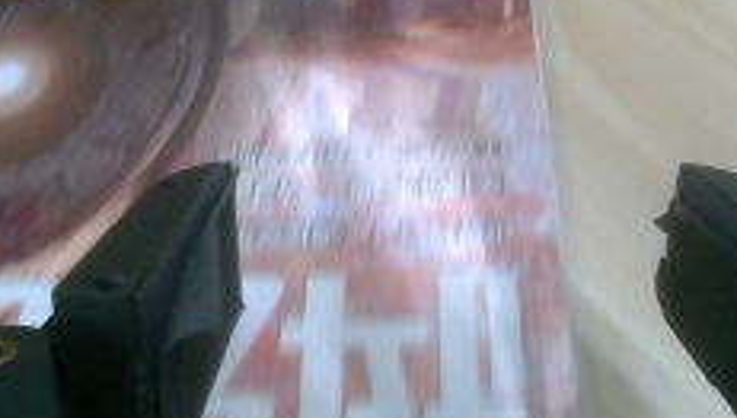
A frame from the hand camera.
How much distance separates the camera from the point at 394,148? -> Around 14.3cm
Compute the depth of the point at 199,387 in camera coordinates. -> Around 8.1cm
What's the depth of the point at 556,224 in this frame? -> Around 13.5cm
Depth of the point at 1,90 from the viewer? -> Around 16.0cm
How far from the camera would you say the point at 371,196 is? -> Around 13.9cm
